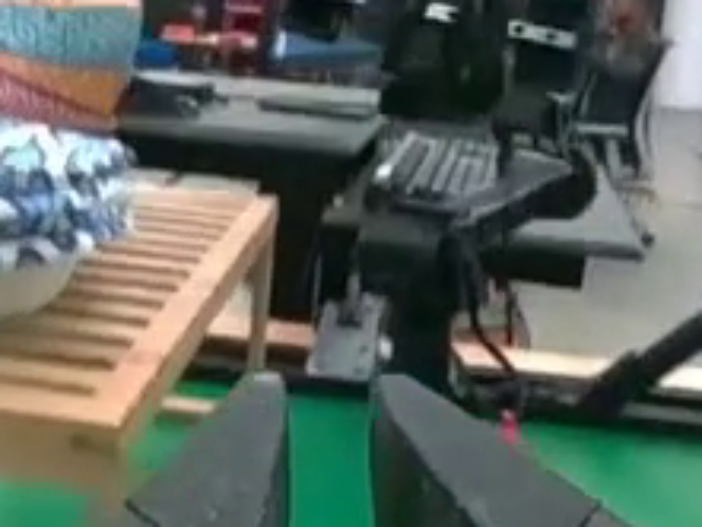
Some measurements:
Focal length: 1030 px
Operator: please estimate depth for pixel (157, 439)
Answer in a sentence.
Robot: Pixel (157, 439) lies at roughly 71.1 cm from the camera.
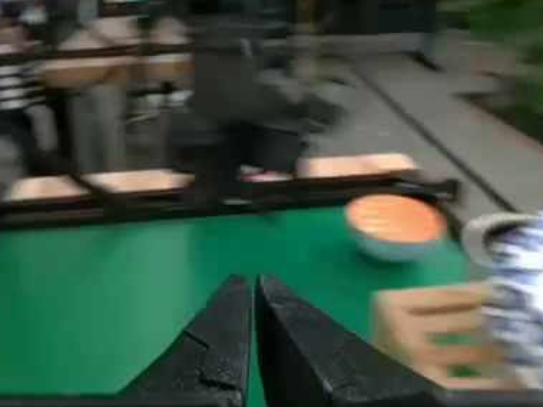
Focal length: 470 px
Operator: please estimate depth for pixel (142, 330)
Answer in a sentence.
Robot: Pixel (142, 330) lies at roughly 54.2 cm from the camera.
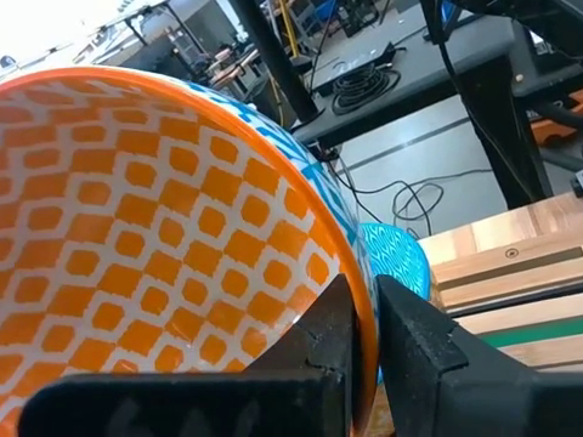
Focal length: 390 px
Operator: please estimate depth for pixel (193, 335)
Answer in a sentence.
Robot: Pixel (193, 335) lies at roughly 15.6 cm from the camera.
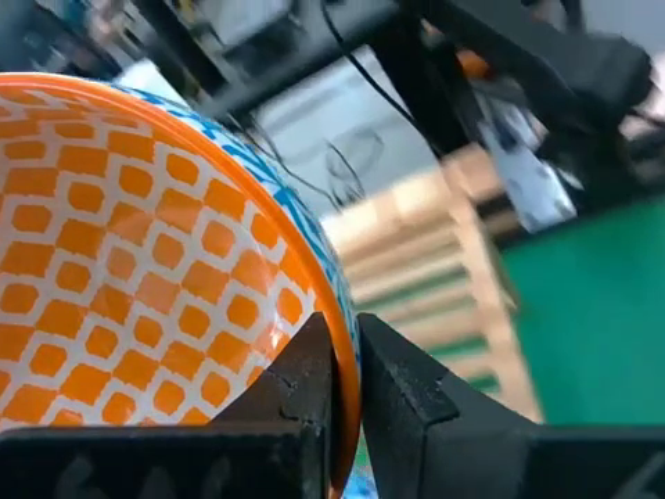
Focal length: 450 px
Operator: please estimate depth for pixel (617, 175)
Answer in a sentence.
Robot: Pixel (617, 175) lies at roughly 44.9 cm from the camera.
